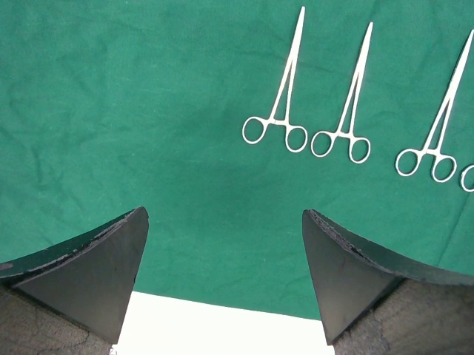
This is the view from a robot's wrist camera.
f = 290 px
The z-distance from the camera to the slim steel scissor-handled instrument seen at (290, 68) is 29.3 cm.
To bring the tool in line with the dark green cloth seen at (129, 97), nudge it left.
Along where the gripper points, the separation between its tips and the dark green cloth seen at (129, 97) is 16.8 cm.
